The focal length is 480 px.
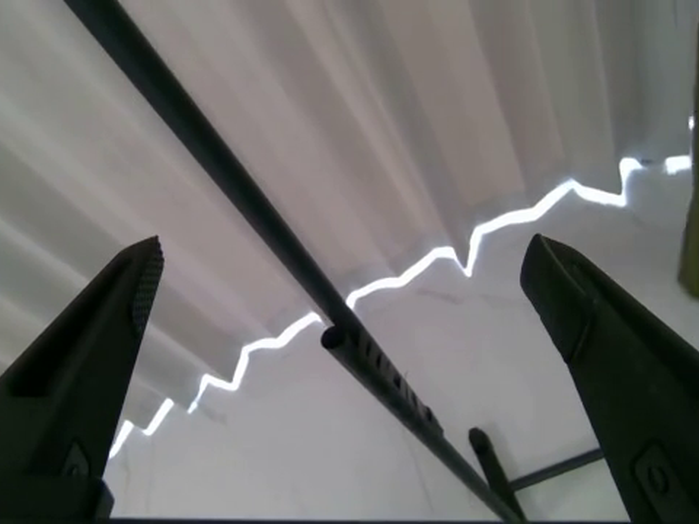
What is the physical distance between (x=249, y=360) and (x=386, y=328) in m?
0.459

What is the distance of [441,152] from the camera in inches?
45.91

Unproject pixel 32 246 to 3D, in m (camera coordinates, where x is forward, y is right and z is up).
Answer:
(1.004, -0.722, 0.035)

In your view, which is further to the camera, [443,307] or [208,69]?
[443,307]

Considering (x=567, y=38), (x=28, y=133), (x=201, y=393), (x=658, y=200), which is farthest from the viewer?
(x=201, y=393)

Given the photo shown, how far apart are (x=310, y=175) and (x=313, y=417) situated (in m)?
0.629

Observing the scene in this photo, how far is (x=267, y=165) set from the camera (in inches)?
42.30

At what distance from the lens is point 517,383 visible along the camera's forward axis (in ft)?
3.540

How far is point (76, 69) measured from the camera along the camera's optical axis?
81.5 cm

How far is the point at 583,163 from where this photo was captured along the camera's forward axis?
1239 mm

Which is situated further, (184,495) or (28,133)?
(184,495)

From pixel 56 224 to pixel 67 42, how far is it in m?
0.414

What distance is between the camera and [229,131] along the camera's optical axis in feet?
3.247

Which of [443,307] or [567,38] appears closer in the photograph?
[567,38]

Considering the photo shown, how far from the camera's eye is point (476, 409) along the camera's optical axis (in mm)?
1081

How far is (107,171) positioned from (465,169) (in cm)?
84.6

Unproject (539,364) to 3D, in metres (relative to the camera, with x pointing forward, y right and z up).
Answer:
(1.088, 0.417, -0.228)

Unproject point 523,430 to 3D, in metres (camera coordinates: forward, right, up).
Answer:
(1.013, 0.358, -0.349)

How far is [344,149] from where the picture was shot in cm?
109.4

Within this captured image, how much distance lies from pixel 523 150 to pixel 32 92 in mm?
1095

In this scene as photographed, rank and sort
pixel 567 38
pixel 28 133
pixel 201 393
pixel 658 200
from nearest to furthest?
pixel 28 133
pixel 567 38
pixel 658 200
pixel 201 393

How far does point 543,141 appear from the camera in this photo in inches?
47.70

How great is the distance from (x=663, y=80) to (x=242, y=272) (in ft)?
3.488
